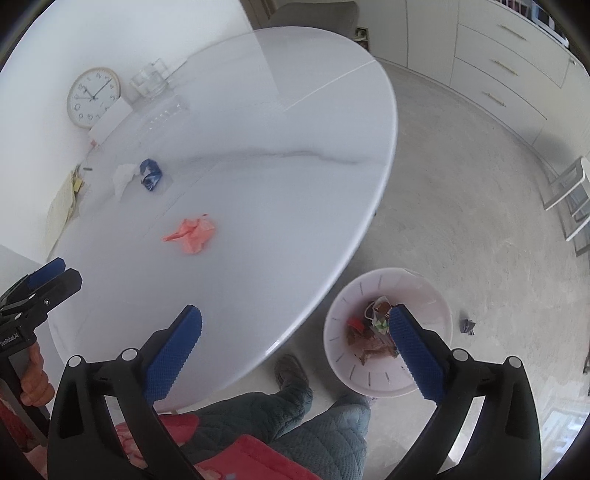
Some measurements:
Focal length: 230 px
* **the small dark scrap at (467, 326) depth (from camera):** 70.6 centimetres
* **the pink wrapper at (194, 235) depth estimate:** 24.9 centimetres
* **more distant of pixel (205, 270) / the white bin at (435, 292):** The white bin at (435, 292)
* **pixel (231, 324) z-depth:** 21.8 centimetres
